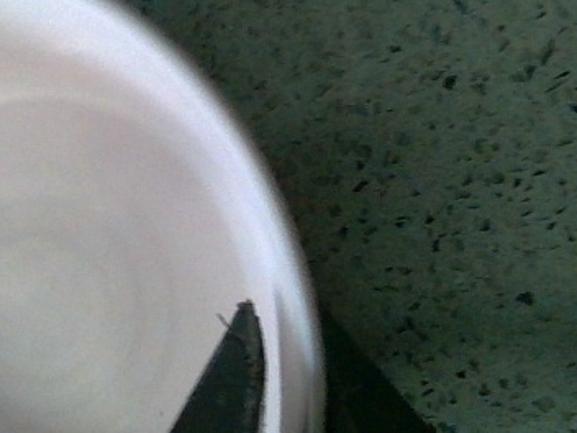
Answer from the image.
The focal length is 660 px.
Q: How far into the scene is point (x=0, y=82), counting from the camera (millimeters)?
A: 120
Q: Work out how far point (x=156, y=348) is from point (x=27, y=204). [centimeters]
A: 3.8
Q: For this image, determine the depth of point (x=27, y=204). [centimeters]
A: 12.3
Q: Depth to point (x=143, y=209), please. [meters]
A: 0.119
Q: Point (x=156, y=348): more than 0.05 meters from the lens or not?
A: yes
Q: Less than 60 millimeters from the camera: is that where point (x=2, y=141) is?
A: no
